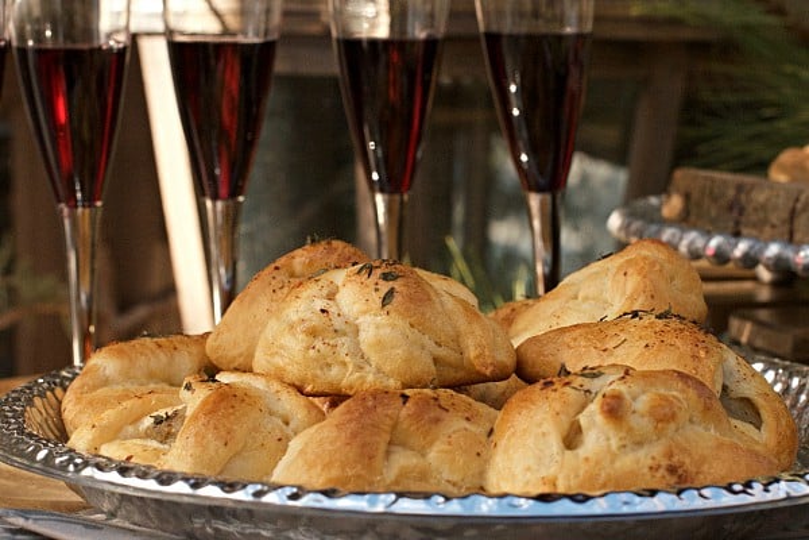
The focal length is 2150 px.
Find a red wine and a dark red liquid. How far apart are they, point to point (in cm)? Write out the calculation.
Red wine: at (221, 108), depth ≈ 101.9 cm
Dark red liquid: at (74, 114), depth ≈ 100.3 cm
Difference in the image plane ≈ 6.7 cm
Depth difference = 101.9 − 100.3 = 1.6 cm
Distance = √(difference in the image plane² + depth difference²) = √(6.7² + 1.6²) = 6.9 cm
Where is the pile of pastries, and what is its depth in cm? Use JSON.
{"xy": [440, 386], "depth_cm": 81.2}
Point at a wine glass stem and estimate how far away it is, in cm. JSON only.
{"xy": [81, 277], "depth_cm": 101.8}
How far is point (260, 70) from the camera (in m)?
1.02
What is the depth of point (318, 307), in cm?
81.8
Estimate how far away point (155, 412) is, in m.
0.83
